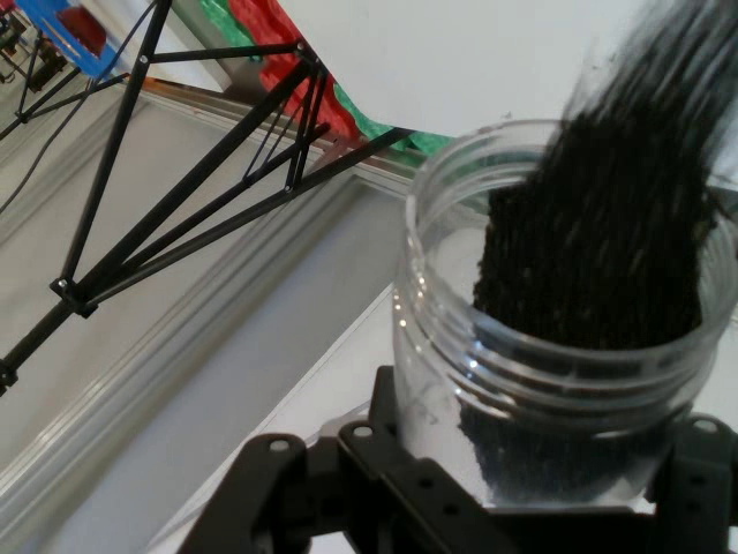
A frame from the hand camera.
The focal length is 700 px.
Q: If I'm looking through this camera, how far away is the surface at <346, 339> in centimeters? No need to be exact.
A: 93 centimetres.
Q: Camera distance of the surface at <98, 425> in centimeters? No need to be exact.
A: 112 centimetres.
Q: how far away is the surface at <82, 397> from the camera in this shot
In centimeters, please. No need to be exact.
A: 113 centimetres.
Q: How much extra distance from the camera does the surface at <53, 221> have compared with the surface at <55, 478> in centimeters? No need to be exact.
A: 148 centimetres.
Q: depth of the surface at <35, 49>
In centimeters, please. No need to be exact.
A: 360 centimetres.
Q: How far off is the surface at <255, 241> from whoever took this picture in centimeters? No need to be exact.
A: 116 centimetres.
